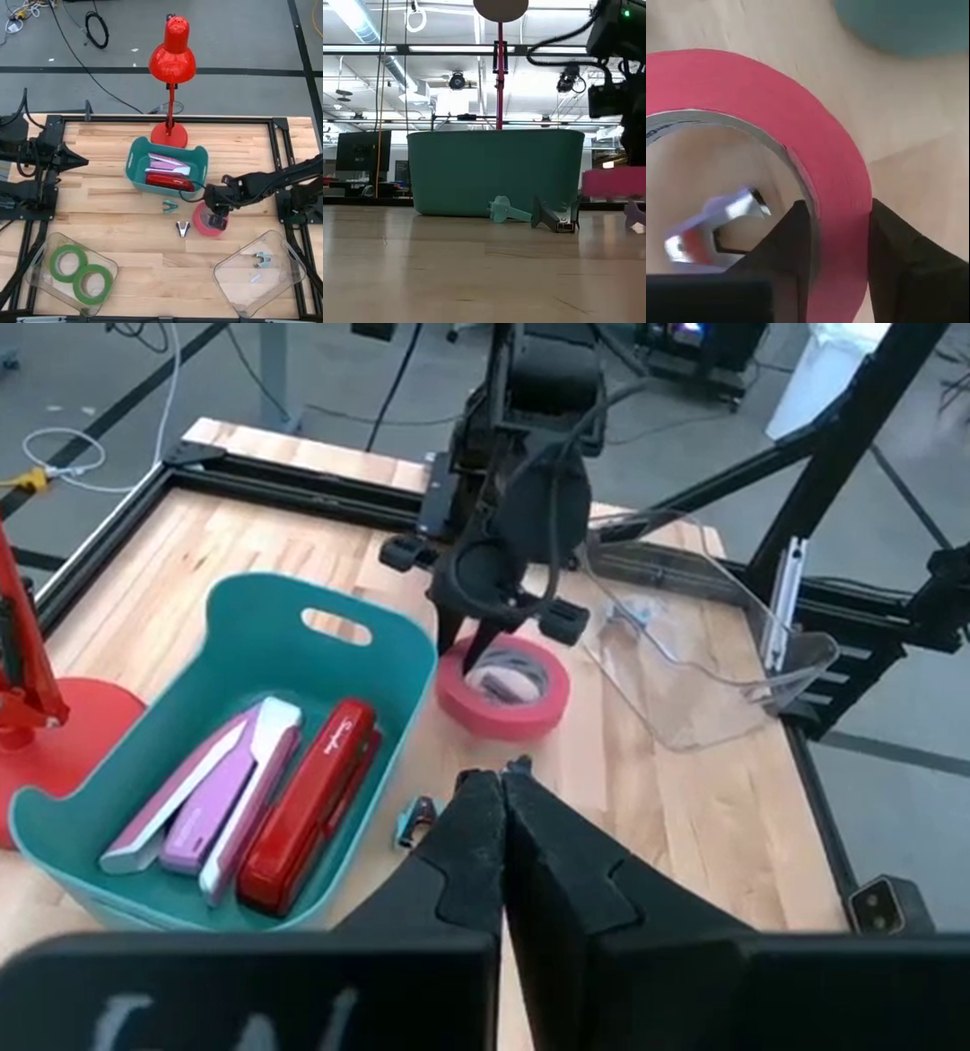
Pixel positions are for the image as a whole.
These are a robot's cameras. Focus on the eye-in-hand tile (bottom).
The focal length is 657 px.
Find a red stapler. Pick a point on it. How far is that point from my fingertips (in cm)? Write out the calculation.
Where the fingertips would meet: pixel (504, 808), depth ≈ 11.0 cm
Red stapler: pixel (305, 808), depth ≈ 45.0 cm
Ahead = object depth − fingertip depth = 45.0 − 11.0 = 34.0 cm
Right of the fingertips ≈ -10.5 cm
Down from the fingertips ≈ 6.1 cm
Straight-line distance = √(ahead² + right² + down²) = √(34.0² + (-10.5)² + 6.1²) = 36.1 cm
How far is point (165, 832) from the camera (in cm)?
45.6
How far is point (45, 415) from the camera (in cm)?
248.0
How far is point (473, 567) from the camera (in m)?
0.485
